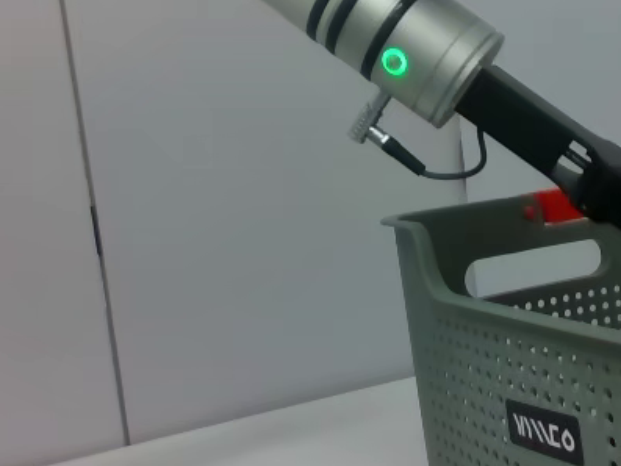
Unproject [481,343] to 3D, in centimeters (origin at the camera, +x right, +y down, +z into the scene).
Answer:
(8.6, 5.6, 47.3)

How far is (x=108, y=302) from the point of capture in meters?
0.890

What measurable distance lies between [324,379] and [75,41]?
392mm

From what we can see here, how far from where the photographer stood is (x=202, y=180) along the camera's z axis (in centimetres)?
89.9

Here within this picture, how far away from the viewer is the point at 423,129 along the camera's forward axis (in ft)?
3.121

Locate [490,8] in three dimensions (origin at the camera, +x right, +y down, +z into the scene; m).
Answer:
(0.169, -0.212, 0.875)

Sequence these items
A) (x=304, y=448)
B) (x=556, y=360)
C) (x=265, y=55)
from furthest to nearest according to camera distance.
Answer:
1. (x=265, y=55)
2. (x=304, y=448)
3. (x=556, y=360)

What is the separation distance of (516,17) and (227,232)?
1.100 ft

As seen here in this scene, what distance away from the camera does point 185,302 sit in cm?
90.4

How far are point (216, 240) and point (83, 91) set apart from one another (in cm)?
17.9

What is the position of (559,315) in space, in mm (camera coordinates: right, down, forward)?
(169, 56, 637)

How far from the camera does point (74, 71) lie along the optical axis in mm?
864

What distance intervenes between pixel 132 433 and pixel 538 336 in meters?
0.567

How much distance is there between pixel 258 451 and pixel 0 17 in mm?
431

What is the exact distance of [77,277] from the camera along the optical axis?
2.886 ft

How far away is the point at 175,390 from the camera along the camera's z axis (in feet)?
2.977

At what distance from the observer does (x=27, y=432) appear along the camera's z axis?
87.8 centimetres

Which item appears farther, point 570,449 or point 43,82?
point 43,82

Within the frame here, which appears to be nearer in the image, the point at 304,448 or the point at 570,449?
the point at 570,449

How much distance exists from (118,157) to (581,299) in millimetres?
446

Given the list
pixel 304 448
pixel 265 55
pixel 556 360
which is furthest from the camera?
pixel 265 55

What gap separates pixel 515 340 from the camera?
440mm
